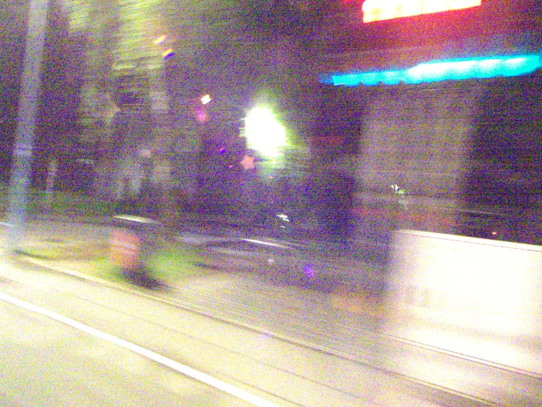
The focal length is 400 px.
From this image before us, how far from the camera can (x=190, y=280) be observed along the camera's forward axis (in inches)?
280

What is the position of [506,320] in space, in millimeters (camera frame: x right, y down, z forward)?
(2122, 1015, 3576)

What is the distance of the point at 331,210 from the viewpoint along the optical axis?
56.6 feet

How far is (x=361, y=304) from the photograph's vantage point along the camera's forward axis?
694cm

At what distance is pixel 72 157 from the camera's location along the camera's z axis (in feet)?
90.2

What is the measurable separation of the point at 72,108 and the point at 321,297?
91.8 feet

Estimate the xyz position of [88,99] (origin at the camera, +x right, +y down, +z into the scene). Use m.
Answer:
(-4.79, -2.61, 10.38)

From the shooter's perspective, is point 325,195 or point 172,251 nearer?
point 172,251

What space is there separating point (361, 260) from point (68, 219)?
48.9ft

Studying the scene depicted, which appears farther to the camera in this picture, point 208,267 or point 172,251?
point 172,251

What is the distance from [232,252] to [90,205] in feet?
49.5

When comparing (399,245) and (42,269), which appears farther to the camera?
(42,269)

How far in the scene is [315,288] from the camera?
26.1ft

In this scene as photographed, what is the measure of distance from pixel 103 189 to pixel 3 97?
10.3 m

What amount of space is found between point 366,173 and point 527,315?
962 centimetres

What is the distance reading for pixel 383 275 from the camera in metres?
11.2

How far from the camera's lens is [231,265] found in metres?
10.2

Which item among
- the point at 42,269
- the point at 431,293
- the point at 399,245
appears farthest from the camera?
the point at 42,269

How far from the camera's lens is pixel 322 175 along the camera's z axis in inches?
748

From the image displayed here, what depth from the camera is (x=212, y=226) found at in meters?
29.8

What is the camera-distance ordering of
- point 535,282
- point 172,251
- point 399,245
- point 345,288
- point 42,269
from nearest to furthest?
point 399,245 → point 535,282 → point 42,269 → point 345,288 → point 172,251

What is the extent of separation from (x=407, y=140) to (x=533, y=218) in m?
18.0

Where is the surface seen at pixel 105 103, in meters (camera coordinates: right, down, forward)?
(-4.69, -2.72, 11.24)
